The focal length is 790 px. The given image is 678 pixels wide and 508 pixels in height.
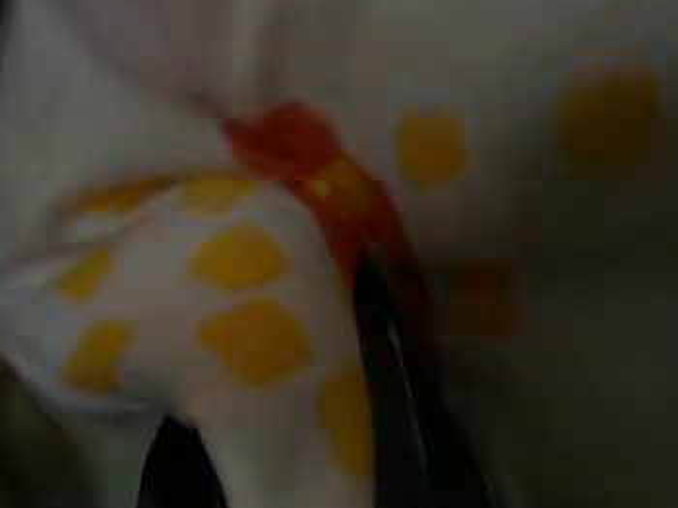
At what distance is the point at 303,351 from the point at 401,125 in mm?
32

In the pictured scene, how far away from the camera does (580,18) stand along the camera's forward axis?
0.241 ft

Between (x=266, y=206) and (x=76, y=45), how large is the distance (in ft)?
0.140

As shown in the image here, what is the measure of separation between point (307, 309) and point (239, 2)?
0.159ft

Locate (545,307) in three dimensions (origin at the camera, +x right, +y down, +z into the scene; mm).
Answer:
(21, 5, 86)

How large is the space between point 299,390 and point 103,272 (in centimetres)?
2.9

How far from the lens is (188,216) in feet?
0.269

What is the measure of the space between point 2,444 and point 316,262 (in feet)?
2.429

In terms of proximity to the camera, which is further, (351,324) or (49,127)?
(49,127)

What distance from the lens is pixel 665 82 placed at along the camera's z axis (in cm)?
7.1

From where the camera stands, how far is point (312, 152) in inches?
3.81

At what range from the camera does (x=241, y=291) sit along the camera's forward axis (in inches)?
2.82

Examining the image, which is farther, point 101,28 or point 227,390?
point 101,28

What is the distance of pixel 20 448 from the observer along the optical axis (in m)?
0.770

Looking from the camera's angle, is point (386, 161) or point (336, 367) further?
point (386, 161)

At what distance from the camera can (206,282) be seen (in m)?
0.073

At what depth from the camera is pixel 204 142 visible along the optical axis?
0.094 m

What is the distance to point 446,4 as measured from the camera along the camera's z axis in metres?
0.085

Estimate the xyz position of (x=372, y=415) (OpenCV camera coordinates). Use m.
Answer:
(0.003, 0.014, 0.070)

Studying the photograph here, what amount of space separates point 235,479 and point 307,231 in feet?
0.090

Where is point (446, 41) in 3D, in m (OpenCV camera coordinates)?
(0.011, -0.023, 0.084)
